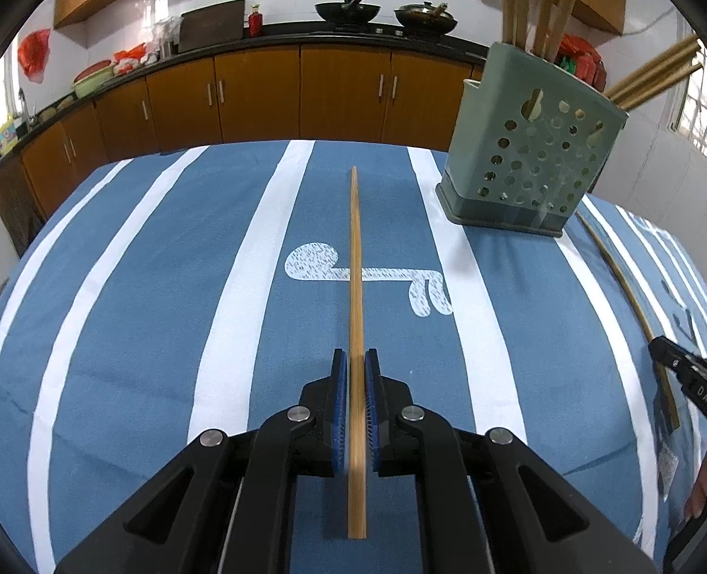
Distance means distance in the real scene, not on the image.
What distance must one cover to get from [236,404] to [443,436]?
9.3cm

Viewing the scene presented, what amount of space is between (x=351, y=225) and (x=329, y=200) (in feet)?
0.13

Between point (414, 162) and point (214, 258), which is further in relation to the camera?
point (414, 162)

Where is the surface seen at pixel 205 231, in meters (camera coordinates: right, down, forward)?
(-0.109, -0.041, 0.187)

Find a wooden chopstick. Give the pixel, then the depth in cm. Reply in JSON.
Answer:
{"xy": [355, 274], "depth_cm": 16.3}

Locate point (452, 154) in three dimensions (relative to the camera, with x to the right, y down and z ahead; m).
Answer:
(0.081, -0.109, 0.206)

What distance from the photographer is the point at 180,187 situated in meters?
0.23

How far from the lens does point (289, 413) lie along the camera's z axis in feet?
0.24

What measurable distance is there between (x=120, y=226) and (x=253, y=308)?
172mm

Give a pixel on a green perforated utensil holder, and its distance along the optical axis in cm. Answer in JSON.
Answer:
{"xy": [527, 168], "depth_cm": 17.1}

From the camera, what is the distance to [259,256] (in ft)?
0.57

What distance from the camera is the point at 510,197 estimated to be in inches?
7.63

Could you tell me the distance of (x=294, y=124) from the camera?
114.3cm

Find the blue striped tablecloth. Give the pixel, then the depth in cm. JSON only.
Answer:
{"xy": [172, 310], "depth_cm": 14.2}

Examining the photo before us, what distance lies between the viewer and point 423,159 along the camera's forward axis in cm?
28.5

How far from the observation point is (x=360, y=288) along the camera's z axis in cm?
15.8

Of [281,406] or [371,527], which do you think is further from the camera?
[281,406]

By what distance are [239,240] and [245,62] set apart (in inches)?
47.78

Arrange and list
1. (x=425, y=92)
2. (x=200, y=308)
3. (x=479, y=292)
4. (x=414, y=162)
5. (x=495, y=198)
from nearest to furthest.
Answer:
(x=200, y=308) → (x=479, y=292) → (x=495, y=198) → (x=414, y=162) → (x=425, y=92)

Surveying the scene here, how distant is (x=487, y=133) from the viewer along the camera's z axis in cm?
15.4
